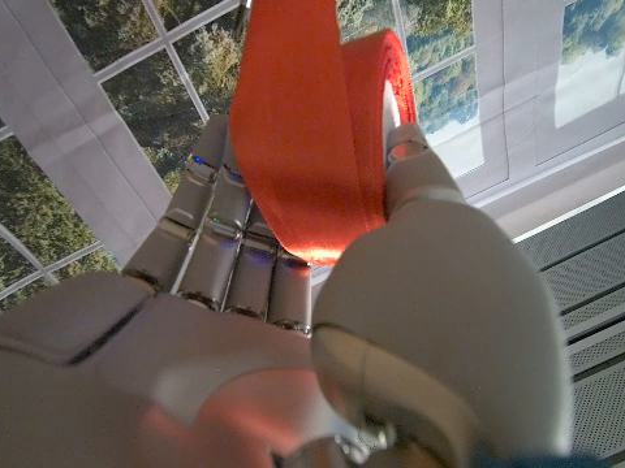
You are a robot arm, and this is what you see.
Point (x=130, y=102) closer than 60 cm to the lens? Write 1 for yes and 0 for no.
1

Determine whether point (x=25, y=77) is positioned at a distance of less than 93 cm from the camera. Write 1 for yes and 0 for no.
1

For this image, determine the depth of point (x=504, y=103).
approximately 57.5 cm

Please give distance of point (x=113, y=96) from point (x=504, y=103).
approximately 66.8 cm

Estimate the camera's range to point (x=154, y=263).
approximately 9.2 cm

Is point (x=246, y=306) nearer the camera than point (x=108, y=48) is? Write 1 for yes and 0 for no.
1

